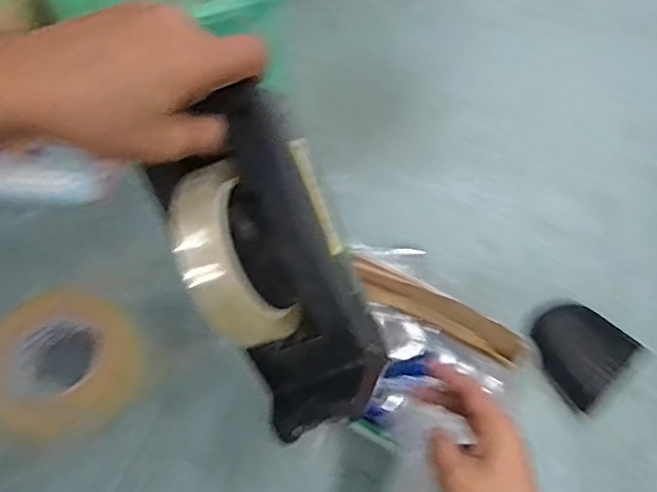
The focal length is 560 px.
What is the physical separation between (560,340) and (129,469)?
0.446 metres

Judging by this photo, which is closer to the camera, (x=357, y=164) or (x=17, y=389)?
(x=17, y=389)

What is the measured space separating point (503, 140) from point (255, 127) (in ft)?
1.857

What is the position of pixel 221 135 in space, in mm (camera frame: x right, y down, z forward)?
(-54, -57, 298)

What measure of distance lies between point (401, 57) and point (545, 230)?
366mm

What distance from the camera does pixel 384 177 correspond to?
71.2 centimetres

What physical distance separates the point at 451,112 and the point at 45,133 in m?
0.639

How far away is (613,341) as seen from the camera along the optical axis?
57.1cm

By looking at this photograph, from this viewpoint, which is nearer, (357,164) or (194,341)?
(194,341)

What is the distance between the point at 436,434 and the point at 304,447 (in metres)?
0.199

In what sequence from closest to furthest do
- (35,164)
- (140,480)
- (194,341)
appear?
(140,480)
(194,341)
(35,164)

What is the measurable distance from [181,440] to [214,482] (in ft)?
0.171

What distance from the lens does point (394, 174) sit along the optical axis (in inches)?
28.07

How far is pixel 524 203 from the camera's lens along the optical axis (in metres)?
0.711

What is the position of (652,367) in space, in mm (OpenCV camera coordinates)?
(339, 127, 552)

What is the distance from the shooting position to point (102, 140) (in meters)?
0.259

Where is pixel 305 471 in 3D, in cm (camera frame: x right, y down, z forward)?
(-1.9, 21.1, 53.2)

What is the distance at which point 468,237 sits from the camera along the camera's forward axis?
2.188ft

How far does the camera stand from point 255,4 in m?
0.619

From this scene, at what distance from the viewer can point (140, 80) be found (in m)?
0.254

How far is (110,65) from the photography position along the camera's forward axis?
246 mm

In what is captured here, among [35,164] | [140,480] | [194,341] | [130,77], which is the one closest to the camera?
[130,77]
